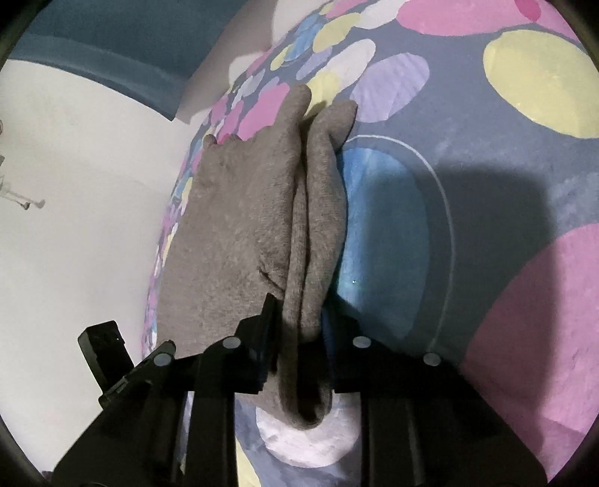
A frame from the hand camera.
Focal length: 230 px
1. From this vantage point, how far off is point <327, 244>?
That's 0.113 meters.
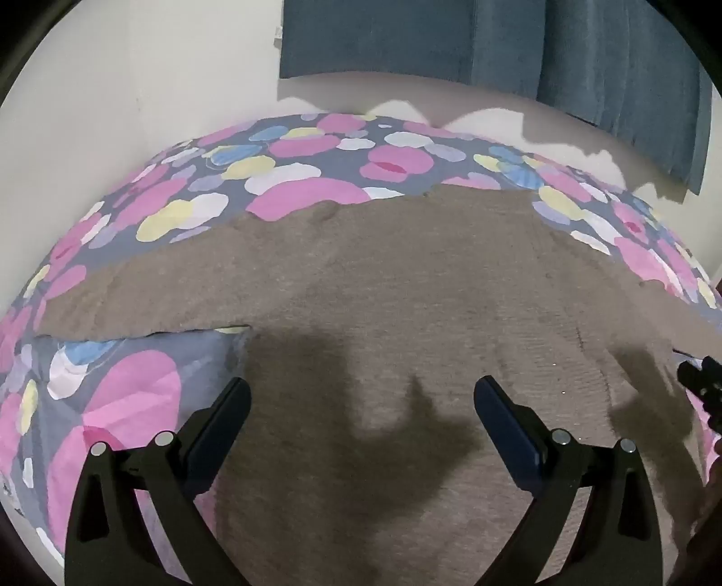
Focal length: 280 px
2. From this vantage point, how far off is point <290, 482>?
That's 0.123 meters.
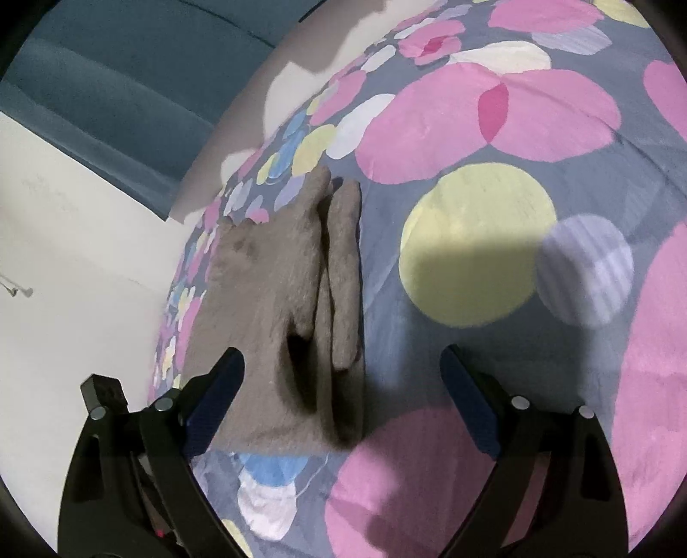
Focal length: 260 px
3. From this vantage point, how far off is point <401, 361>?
That's 0.140 meters.
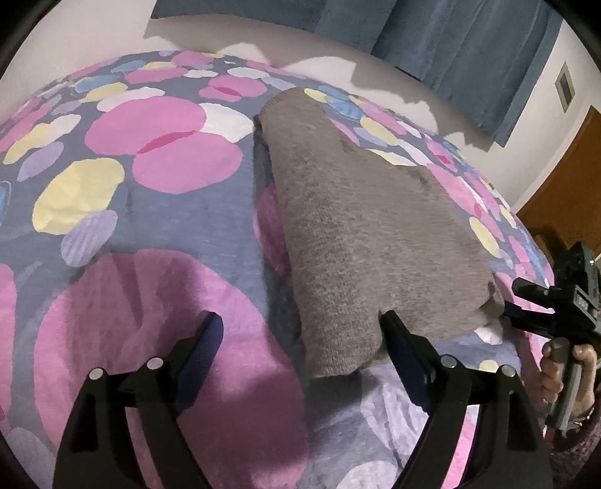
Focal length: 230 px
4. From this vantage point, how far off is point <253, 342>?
That's 0.108 meters.
